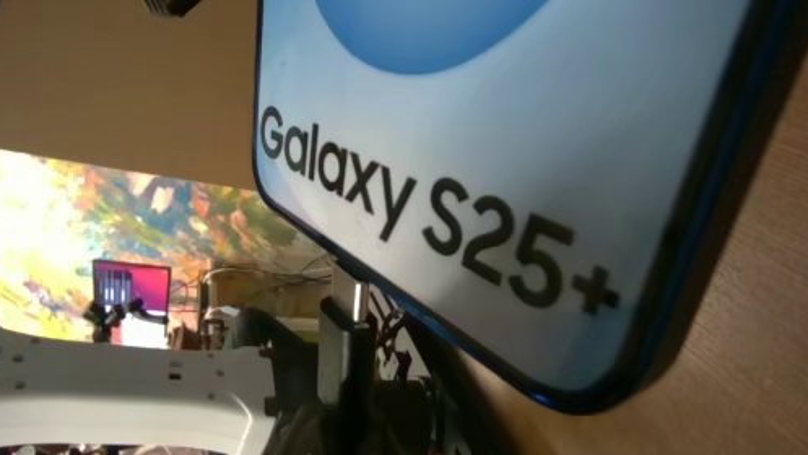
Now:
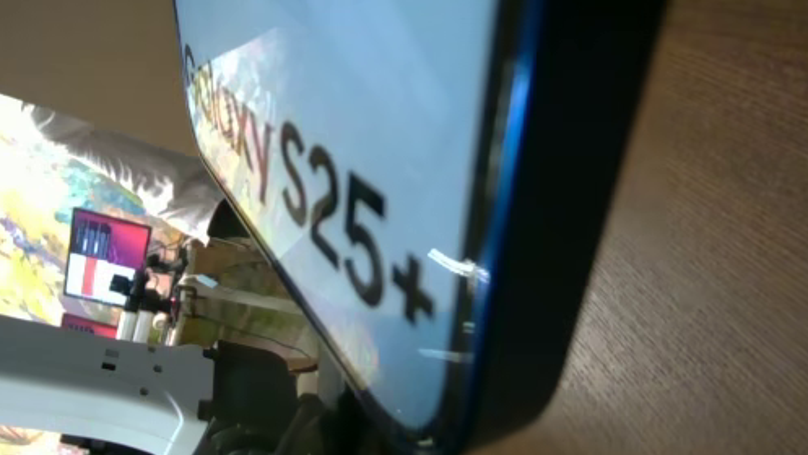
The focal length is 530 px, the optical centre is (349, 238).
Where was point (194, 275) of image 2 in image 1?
[218, 307]
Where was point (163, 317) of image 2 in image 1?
hidden
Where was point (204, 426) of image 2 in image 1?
[272, 421]
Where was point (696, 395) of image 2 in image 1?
[735, 301]
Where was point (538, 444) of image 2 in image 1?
hidden
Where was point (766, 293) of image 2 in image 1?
[783, 193]
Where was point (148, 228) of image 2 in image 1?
[167, 269]
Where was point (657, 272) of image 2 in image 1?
hidden
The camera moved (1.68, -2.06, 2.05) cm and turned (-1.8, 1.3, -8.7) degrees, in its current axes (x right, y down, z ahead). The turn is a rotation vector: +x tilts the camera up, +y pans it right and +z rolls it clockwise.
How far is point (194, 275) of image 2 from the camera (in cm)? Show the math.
In image 1: (218, 307)
Lens distortion: small
With the camera's turn undone = (218, 307) rotated by (1.8, -1.3, 8.7) degrees = (198, 269)
Parallax in y = 269 − 275 = -6 px, too small to triangulate
Depth ≈ 223.1 cm
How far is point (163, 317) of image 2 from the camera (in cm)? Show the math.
In image 1: hidden, so can't triangulate
Depth ≈ 221.3 cm
